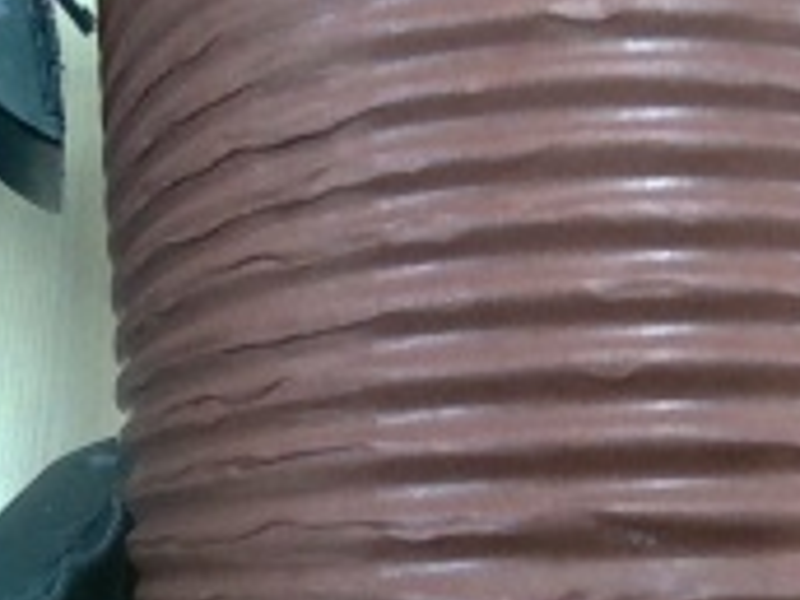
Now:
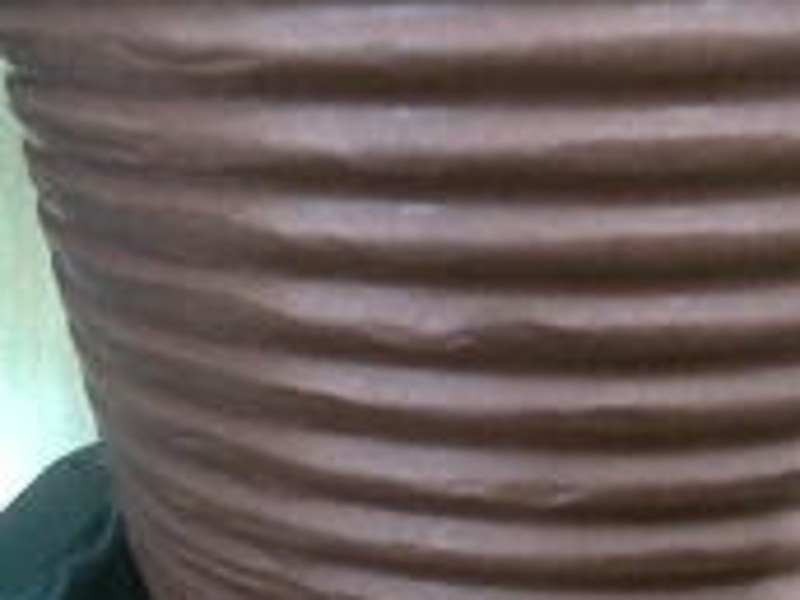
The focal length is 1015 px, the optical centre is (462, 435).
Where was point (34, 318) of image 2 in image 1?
hidden
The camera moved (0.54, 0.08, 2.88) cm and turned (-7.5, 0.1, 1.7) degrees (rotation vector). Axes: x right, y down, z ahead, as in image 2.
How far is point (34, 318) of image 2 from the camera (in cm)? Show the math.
Same point in image 1: hidden, so can't triangulate
Estimated depth ≈ 22.4 cm
